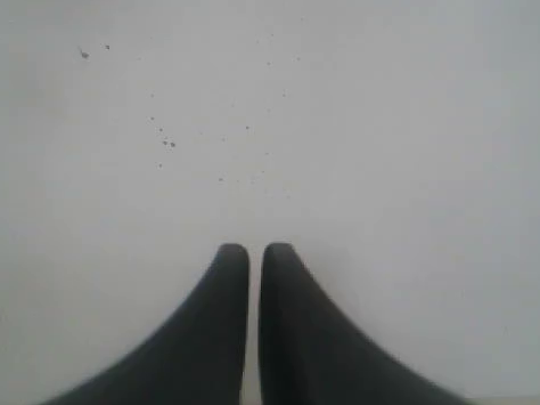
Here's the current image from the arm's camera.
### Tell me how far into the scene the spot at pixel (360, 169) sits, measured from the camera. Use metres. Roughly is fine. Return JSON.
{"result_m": 0.72}

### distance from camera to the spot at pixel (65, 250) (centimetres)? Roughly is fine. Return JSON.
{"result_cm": 64}

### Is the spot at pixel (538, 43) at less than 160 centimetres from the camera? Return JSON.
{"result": true}

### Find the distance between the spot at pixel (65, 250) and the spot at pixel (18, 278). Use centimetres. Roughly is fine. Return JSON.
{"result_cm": 6}

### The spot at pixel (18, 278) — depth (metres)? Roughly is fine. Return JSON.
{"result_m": 0.63}

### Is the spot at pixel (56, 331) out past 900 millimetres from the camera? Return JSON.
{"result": false}

